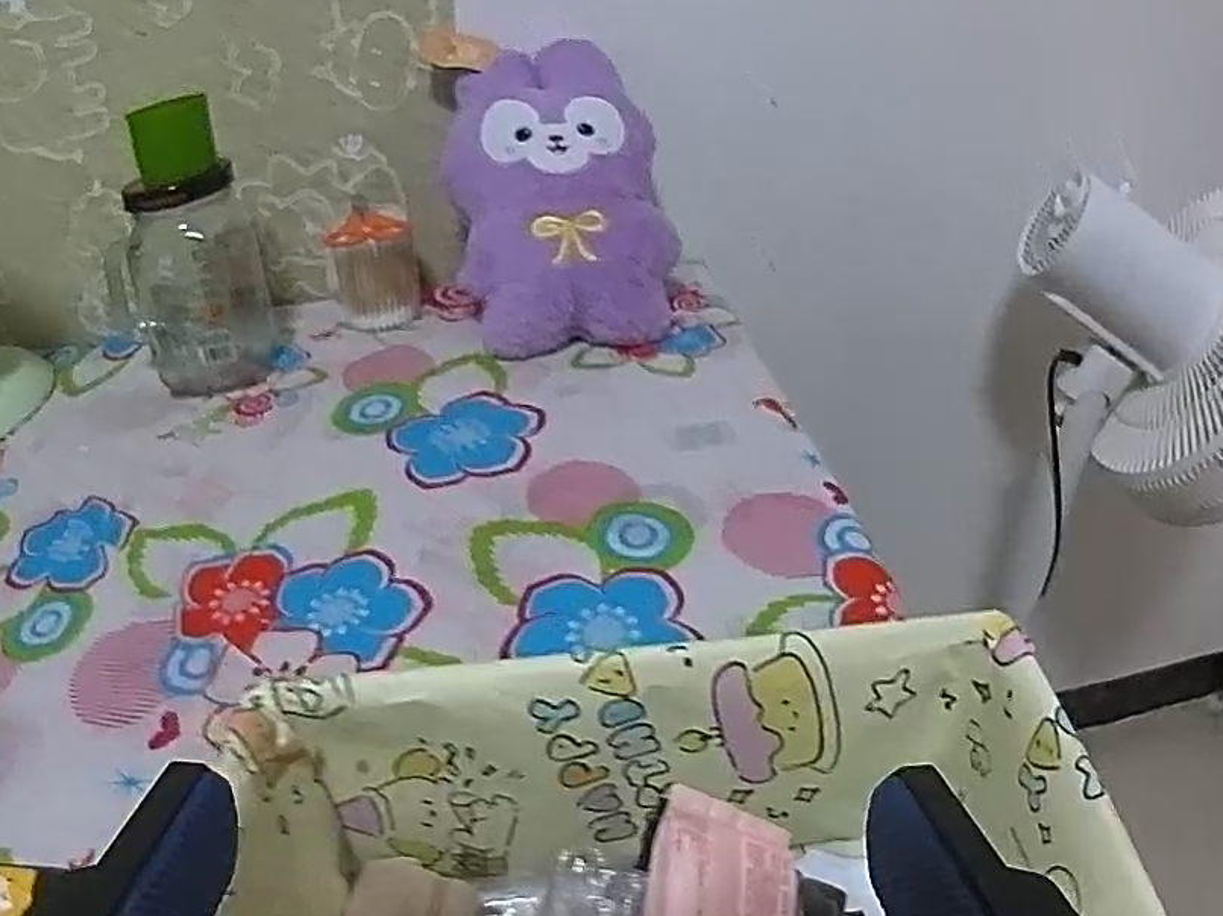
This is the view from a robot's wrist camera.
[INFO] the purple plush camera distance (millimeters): 537
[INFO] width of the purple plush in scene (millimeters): 121
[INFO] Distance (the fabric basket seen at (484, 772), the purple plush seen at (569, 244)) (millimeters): 386
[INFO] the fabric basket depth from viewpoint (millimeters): 227
